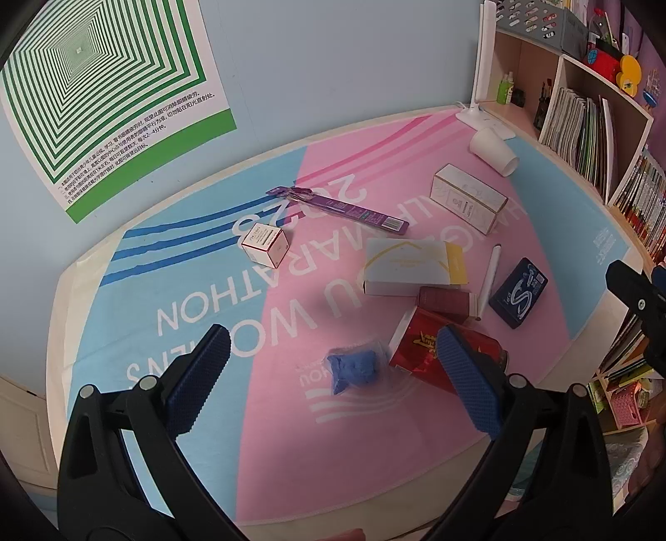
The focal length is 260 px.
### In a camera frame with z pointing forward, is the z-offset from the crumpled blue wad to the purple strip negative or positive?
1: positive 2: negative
1

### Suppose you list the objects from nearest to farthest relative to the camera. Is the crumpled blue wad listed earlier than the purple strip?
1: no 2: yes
2

